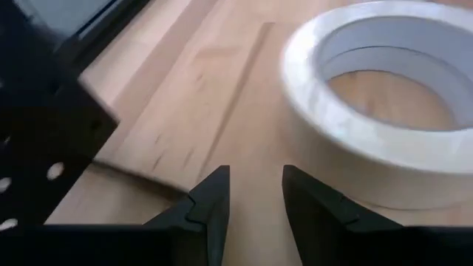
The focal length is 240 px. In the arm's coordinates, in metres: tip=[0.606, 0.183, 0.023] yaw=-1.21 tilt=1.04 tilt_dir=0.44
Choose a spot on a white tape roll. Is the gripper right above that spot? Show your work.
White tape roll: pixel (332, 125)
Where the gripper would land: (262, 193)
Offset right in the image ≈ 0.031 m
Offset up in the image ≈ 0.008 m
Image right, in the arm's axes = (cos(yaw), sin(yaw)) = (cos(-1.21), sin(-1.21)) = (0.353, -0.936)
Image up, in the arm's axes = (-sin(yaw), cos(yaw)) = (0.936, 0.353)
Move = offset right × image right + offset up × image up = 0.031 × (0.353, -0.936) + 0.008 × (0.936, 0.353) = (0.018, -0.026) m
Goal = tip + move = (0.606, 0.183) + (0.018, -0.026) = (0.624, 0.157) m
Length of the move = √(0.018² + (-0.026)²) = 0.032 m
Lined up (within 0.02 m)? 0.032 ≥ 0.02, so no
